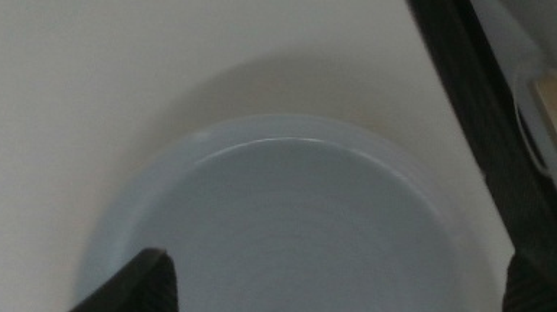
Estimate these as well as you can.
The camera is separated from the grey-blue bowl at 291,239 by 11.7 in.
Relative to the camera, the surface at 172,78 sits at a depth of 11.9 in.
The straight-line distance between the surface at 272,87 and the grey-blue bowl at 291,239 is 2.7 in.
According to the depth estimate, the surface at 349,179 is 11.4 in from the camera.
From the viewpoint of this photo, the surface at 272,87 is 11.6 in away.
